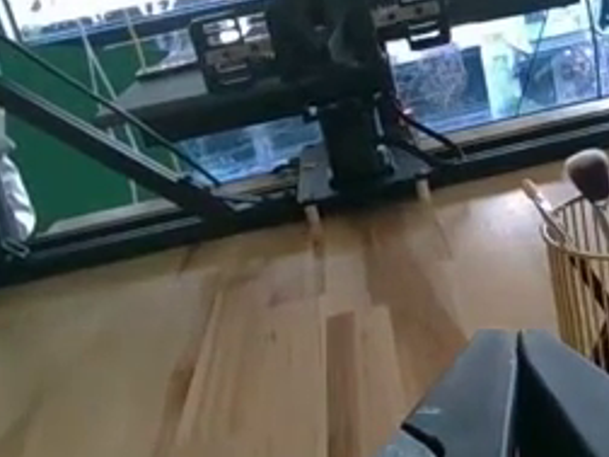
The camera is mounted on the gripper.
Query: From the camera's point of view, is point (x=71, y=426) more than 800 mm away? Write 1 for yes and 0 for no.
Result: 0
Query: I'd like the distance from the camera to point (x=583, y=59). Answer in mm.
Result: Approximately 3152 mm.
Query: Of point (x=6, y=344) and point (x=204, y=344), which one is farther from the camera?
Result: Looks like point (x=6, y=344).
